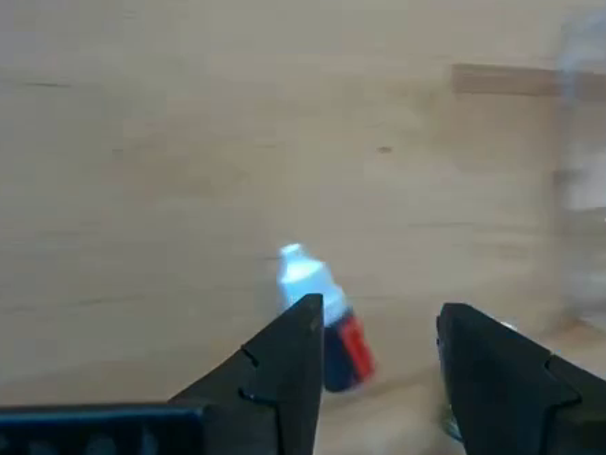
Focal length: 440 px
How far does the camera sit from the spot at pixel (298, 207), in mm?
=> 145 mm.
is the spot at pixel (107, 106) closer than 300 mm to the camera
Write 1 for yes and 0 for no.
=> 1
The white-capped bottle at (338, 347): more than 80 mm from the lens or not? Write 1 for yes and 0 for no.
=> 1
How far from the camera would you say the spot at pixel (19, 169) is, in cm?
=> 12.1 cm.
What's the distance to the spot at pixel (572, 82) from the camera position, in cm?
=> 18.4 cm.
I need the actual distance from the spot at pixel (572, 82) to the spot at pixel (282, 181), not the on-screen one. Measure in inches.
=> 5.5 in.
